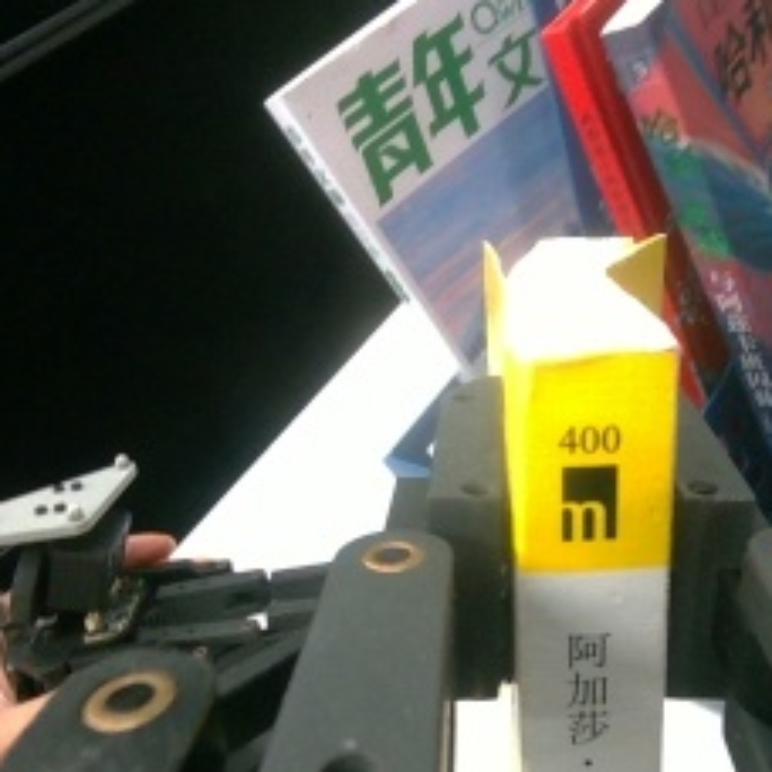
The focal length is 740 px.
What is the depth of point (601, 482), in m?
0.074
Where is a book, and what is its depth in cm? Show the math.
Location: (597, 716)
Edges: (512, 520), (671, 509)
Apparent span = sqrt((671 - 512)^2 + (520 - 509)^2) = 159 px
True span ≈ 1.6 cm
Distance = focal length * true span / apparent span = 740 * 1.6 / 159 = 7.4 cm
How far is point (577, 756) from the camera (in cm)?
8.3
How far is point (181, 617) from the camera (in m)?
0.336
